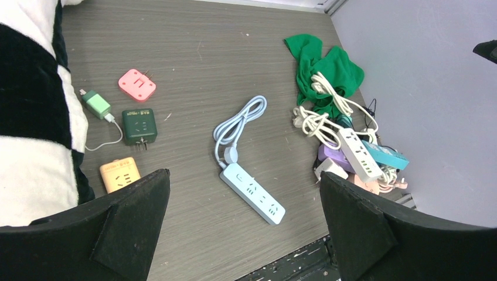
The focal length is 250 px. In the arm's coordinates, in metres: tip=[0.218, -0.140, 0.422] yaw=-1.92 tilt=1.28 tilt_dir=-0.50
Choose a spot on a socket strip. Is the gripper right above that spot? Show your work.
Socket strip: at (235, 177)
Spot straight below the gripper: (155, 220)
Error right in the image ≈ 0.152 m
Error up in the image ≈ 0.095 m
Image right, in the arm's axes = (cos(yaw), sin(yaw)) = (cos(-1.92), sin(-1.92)) = (-0.342, -0.940)
Image up, in the arm's axes = (-sin(yaw), cos(yaw)) = (0.940, -0.342)
Move = error right × image right + error up × image up = 0.152 × (-0.342, -0.940) + 0.095 × (0.940, -0.342) = (0.037, -0.175) m
New position = tip + move = (0.218, -0.140) + (0.037, -0.175) = (0.255, -0.315) m
Length of the move = √(0.037² + (-0.175)²) = 0.179 m
Lined up (within 0.02 m)? 0.179 ≥ 0.02, so no
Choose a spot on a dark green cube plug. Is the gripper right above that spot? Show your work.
Dark green cube plug: at (139, 119)
Spot straight below the gripper: (155, 220)
Error right in the image ≈ -0.060 m
Error up in the image ≈ 0.177 m
Image right, in the arm's axes = (cos(yaw), sin(yaw)) = (cos(-1.92), sin(-1.92)) = (-0.342, -0.940)
Image up, in the arm's axes = (-sin(yaw), cos(yaw)) = (0.940, -0.342)
Move = error right × image right + error up × image up = -0.060 × (-0.342, -0.940) + 0.177 × (0.940, -0.342) = (0.187, -0.004) m
New position = tip + move = (0.218, -0.140) + (0.187, -0.004) = (0.405, -0.144) m
Length of the move = √(0.187² + (-0.004)²) = 0.187 m
Lined up (within 0.02 m)? 0.187 ≥ 0.02, so no
